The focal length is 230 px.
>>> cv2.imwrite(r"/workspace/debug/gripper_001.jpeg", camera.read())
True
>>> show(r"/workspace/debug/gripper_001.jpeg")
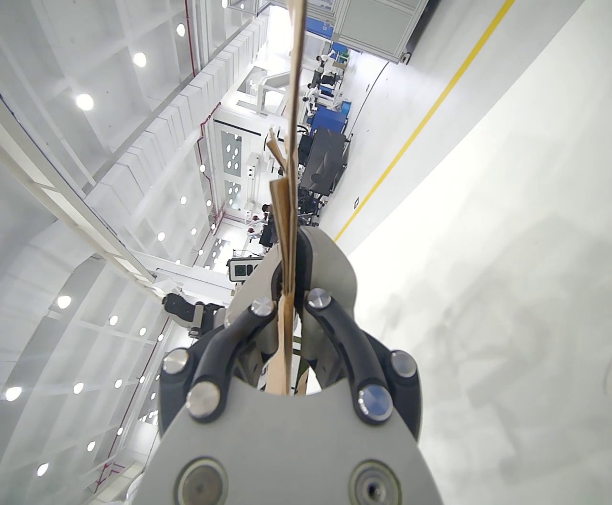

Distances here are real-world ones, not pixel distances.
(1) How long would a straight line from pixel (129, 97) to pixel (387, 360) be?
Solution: The segment joining pixel (129, 97) and pixel (387, 360) has a length of 17.1 ft.
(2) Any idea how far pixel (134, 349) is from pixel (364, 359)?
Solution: The vector from pixel (134, 349) to pixel (364, 359) has a length of 23.4 ft.
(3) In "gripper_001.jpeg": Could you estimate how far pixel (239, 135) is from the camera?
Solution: Pixel (239, 135) is at a depth of 20.1 ft.
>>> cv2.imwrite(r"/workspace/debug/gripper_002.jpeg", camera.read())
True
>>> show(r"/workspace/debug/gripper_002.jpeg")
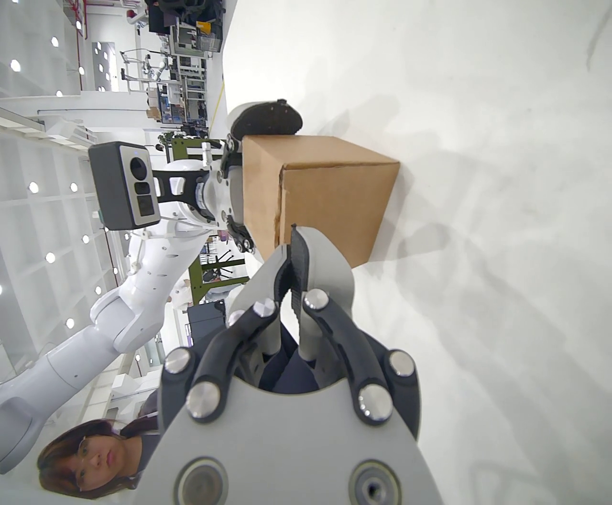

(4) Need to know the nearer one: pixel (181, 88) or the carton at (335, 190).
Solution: Between pixel (181, 88) and the carton at (335, 190), the one more in the foreground is the carton at (335, 190).
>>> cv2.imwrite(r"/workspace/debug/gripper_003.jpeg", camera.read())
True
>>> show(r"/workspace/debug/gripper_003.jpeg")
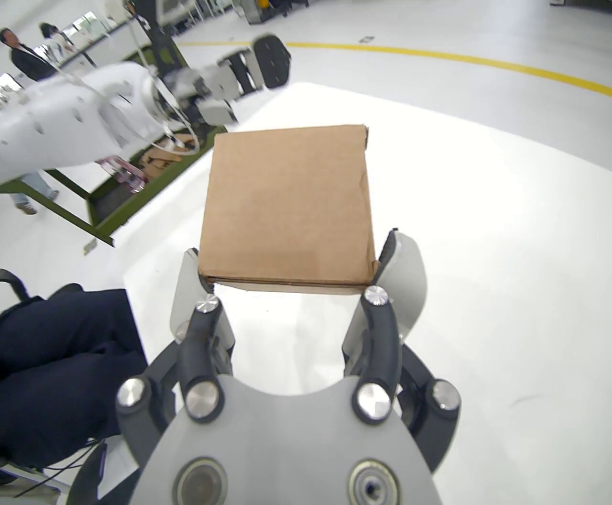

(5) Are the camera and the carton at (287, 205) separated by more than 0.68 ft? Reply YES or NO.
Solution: NO.
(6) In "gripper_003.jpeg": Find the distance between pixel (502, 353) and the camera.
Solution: By my estimate, pixel (502, 353) is 0.7 ft from the camera.
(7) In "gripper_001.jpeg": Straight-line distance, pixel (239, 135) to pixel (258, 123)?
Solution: The 3D distance between pixel (239, 135) and pixel (258, 123) comes to 2.0 ft.
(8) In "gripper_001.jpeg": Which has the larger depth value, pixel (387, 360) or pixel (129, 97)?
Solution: Between pixel (387, 360) and pixel (129, 97), the object deeper in the scene is pixel (129, 97).
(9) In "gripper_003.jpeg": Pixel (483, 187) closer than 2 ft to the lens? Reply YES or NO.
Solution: YES.
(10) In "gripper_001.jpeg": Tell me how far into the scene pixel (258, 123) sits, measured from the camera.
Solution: The distance from the camera to pixel (258, 123) is 20.0 ft.
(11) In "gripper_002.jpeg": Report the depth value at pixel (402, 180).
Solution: From where the picture was taken, pixel (402, 180) is about 0.5 ft away.
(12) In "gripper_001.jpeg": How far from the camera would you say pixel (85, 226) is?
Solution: Seen from the camera, pixel (85, 226) lies at a depth of 10.2 ft.
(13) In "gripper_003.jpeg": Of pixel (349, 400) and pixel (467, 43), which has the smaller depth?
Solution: Comparing how far pixel (349, 400) and pixel (467, 43) are from the camera, the nearer is pixel (349, 400).
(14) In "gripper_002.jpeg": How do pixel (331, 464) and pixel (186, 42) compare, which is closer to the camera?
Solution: Between pixel (186, 42) and pixel (331, 464), the nearer to the camera turns out to be pixel (331, 464).
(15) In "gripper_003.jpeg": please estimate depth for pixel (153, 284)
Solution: Seen from the camera, pixel (153, 284) lies at a depth of 1.3 ft.
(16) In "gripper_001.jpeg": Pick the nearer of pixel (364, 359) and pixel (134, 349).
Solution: Comparing pixel (364, 359) and pixel (134, 349), the smaller distance from the camera belongs to pixel (364, 359).
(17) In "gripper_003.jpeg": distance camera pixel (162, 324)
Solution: By my estimate, pixel (162, 324) is 1.1 ft from the camera.
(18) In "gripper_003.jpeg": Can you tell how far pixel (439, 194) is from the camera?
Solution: Looking through the camera, pixel (439, 194) is about 1.0 ft away.
